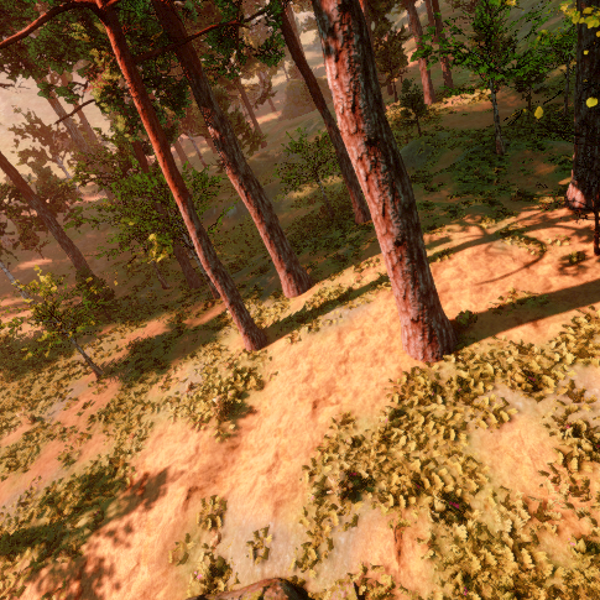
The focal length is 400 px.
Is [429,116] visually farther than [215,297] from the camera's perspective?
Yes

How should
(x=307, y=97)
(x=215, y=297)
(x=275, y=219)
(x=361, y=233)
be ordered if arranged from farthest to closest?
(x=307, y=97)
(x=215, y=297)
(x=361, y=233)
(x=275, y=219)

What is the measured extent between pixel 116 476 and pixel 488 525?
1105 centimetres

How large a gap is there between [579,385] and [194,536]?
10.3 metres

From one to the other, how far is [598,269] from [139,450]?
15957mm

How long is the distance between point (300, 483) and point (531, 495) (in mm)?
5193

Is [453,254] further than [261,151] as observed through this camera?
No

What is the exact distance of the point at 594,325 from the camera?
33.2 feet

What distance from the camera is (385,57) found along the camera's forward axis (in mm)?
33244

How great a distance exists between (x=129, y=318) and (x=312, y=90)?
16277mm

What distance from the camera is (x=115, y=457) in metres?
13.9

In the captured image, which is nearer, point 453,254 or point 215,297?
point 453,254

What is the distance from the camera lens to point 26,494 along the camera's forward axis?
14.2 metres

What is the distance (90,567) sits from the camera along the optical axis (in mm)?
11233

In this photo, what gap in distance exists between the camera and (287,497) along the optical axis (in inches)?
397

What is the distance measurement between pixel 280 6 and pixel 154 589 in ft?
64.9

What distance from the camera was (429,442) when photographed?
974 cm

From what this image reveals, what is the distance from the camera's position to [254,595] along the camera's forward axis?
8.25m

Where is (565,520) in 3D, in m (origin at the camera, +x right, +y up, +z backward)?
(5.00, -4.11, -7.50)

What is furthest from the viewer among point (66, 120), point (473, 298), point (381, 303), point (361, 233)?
point (66, 120)

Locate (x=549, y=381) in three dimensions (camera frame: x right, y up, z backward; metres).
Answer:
(6.04, -1.95, -9.47)

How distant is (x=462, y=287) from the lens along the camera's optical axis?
43.3 feet

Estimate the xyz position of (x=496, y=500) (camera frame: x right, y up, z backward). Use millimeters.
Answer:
(4067, -4102, -8257)
